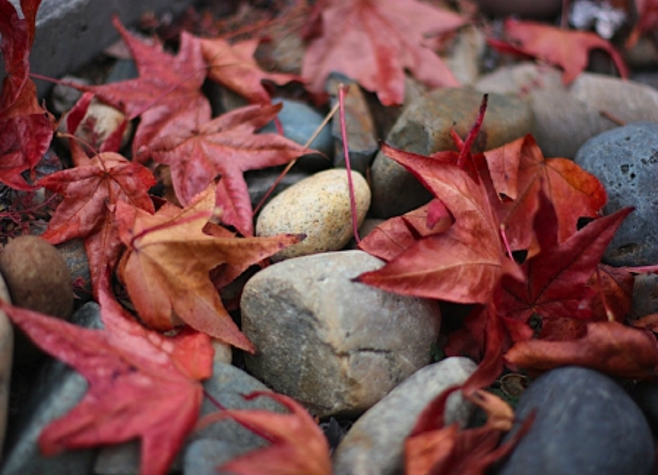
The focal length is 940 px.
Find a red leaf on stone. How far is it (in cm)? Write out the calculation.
Position in the image: (184, 266)
Opposite edges: (116, 217), (253, 348)
Span in pixels = sqrt((253 - 116)^2 + (348 - 217)^2) = 190 px
Actual span: about 8.2 cm
Depth = focal length * actual span / span in pixels = 940 * 8.2 / 190 = 40.6 cm
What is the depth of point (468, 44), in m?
0.606
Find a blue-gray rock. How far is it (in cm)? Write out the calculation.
Position in the image: (334, 332)
Opposite edges: (241, 312), (429, 354)
Span in pixels = sqrt((429 - 241)^2 + (354 - 312)^2) = 193 px
Actual span: about 8.5 cm
Depth = focal length * actual span / span in pixels = 940 * 8.5 / 193 = 41.4 cm
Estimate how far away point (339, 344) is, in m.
0.410
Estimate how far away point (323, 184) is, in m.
0.463
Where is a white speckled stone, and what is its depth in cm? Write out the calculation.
Position in the image: (316, 212)
Opposite edges: (256, 234), (367, 187)
Span in pixels = sqrt((367 - 256)^2 + (234 - 187)^2) = 121 px
Actual span: about 5.9 cm
Depth = focal length * actual span / span in pixels = 940 * 5.9 / 121 = 45.8 cm
